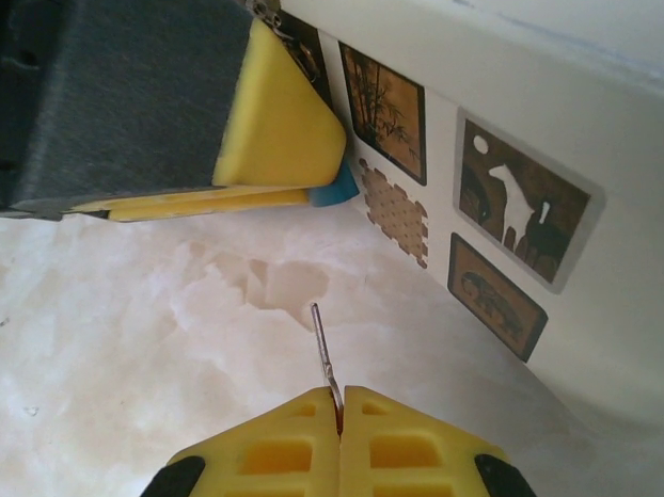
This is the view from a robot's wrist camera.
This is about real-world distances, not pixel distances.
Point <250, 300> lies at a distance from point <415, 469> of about 5.2 inches.
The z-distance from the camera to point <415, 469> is 2.4 inches.
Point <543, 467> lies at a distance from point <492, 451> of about 3.3 inches.
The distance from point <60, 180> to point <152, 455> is 5.1 inches.
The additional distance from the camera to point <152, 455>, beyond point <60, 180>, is 3.5 inches.
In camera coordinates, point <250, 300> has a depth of 7.2 inches.
